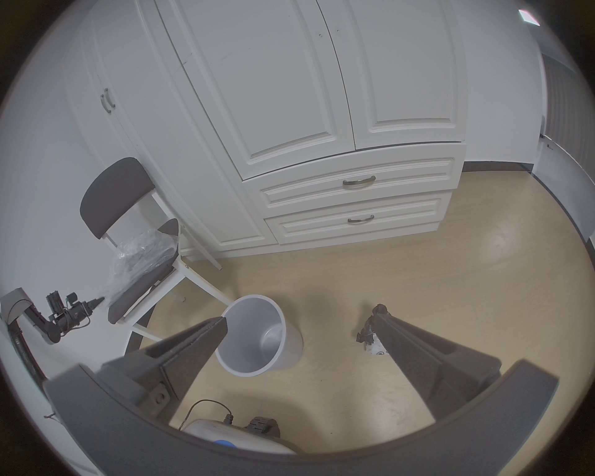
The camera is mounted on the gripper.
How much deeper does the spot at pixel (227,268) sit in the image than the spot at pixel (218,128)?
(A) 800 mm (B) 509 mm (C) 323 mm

B

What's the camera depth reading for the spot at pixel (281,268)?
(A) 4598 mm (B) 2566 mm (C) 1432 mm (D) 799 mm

D

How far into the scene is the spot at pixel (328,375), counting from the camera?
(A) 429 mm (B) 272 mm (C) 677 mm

A

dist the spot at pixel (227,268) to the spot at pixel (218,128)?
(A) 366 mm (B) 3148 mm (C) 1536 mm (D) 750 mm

D

